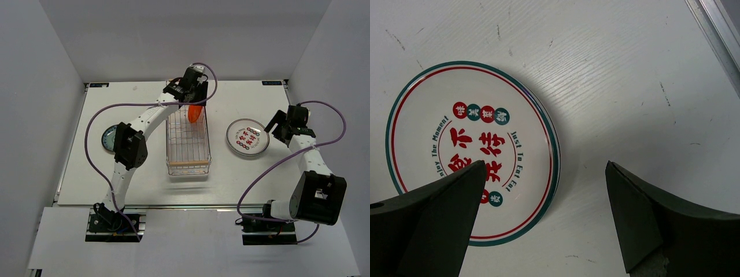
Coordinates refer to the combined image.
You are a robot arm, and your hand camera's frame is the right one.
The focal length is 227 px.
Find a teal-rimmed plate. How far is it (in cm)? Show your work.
Position in the image: (471, 152)
Edges: (399, 94), (550, 203)
Size in the image = sqrt((550 - 399)^2 + (203 - 94)^2) = 186 px
True size ≈ 19.7 cm
Distance from the camera = focal length * true size / size in the image = 227 * 19.7 / 186 = 24.0 cm
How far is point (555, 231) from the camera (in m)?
0.270
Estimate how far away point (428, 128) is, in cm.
25.8
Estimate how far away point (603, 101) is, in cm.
23.4
